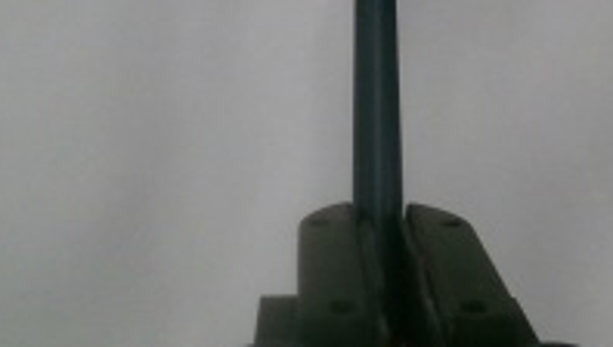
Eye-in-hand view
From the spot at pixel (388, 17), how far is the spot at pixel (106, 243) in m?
0.092 metres.
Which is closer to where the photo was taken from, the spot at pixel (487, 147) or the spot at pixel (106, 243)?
The spot at pixel (106, 243).
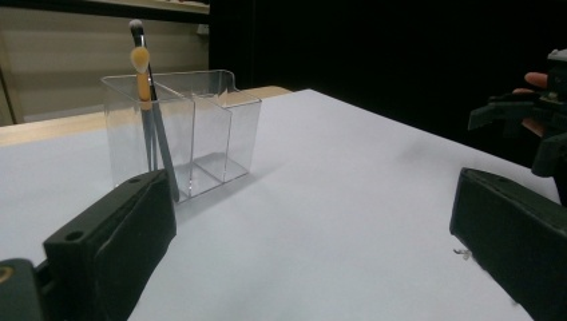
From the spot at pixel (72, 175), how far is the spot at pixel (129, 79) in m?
0.114 metres.
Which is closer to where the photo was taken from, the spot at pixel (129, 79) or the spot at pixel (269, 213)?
The spot at pixel (129, 79).
